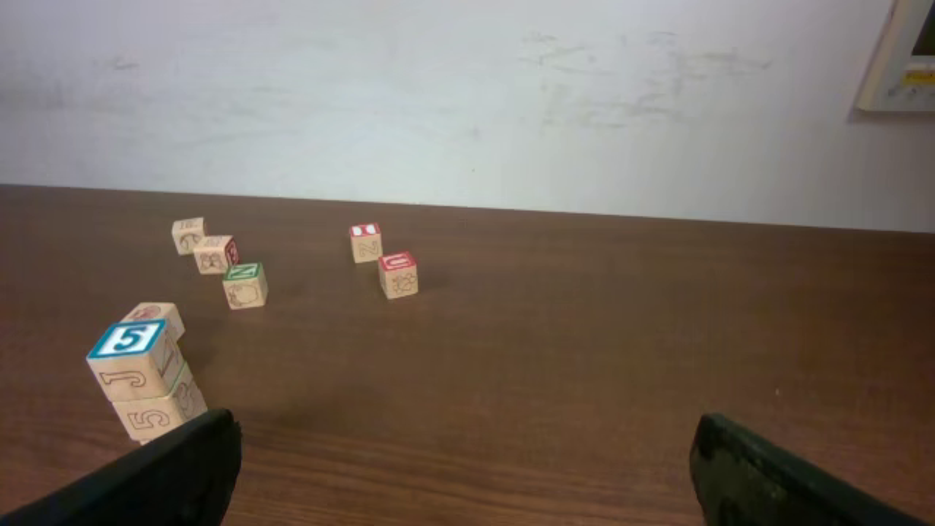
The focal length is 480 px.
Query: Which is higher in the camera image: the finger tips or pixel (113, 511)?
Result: the finger tips
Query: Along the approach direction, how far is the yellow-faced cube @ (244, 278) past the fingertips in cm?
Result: 30.6
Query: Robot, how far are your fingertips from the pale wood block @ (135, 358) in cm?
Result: 22.3
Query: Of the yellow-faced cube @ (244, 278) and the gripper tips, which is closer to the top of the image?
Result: the yellow-faced cube @ (244, 278)
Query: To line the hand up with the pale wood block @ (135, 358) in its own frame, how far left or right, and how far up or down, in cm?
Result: left 16.9 and down 7.4
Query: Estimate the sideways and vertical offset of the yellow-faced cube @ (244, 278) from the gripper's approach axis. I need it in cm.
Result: left 19.8 and down 11.9
